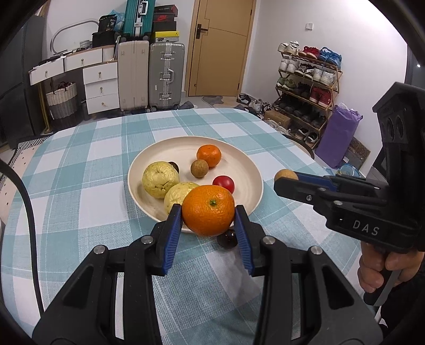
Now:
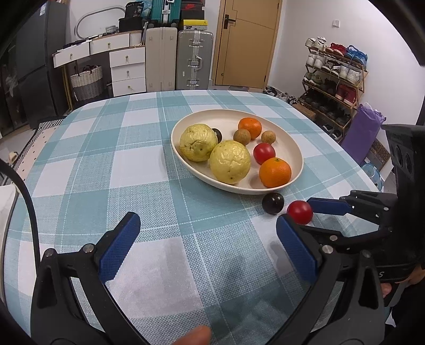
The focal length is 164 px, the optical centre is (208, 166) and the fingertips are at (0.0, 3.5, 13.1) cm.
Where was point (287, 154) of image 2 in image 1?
[247, 180]
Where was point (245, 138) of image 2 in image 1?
[202, 170]
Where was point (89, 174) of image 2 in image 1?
[61, 214]
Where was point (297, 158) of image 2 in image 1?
[257, 184]
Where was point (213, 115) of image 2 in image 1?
[173, 144]
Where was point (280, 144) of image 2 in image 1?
[241, 170]
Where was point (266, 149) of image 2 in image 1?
[224, 183]
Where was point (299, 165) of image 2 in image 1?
[259, 192]
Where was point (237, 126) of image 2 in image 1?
[196, 155]
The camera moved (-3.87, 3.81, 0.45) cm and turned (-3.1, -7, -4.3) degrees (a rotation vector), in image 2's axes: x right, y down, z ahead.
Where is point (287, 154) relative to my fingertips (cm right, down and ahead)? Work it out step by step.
Match in image 1: (247, 180)
Lens distortion: too large to triangulate
Depth ~ 26.9 cm
Right of the camera ~ 14.2 cm
Down from the camera ~ -2.2 cm
Offset = (right, down, depth) - fingertips = (14.2, -2.2, 26.9) - (0.0, 3.5, 13.1) = (14.2, -5.7, 13.8) cm
If I closed now, would that point be between the fingertips? no
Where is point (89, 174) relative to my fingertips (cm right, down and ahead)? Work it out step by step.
Match in image 1: (61, 214)
Lens distortion: too large to triangulate
Depth ~ 20.4 cm
Right of the camera ~ -18.2 cm
Down from the camera ~ 1.3 cm
Offset = (right, down, depth) - fingertips = (-18.2, 1.3, 20.4) - (0.0, 3.5, 13.1) = (-18.2, -2.2, 7.3) cm
If I closed now, would that point be between the fingertips? no
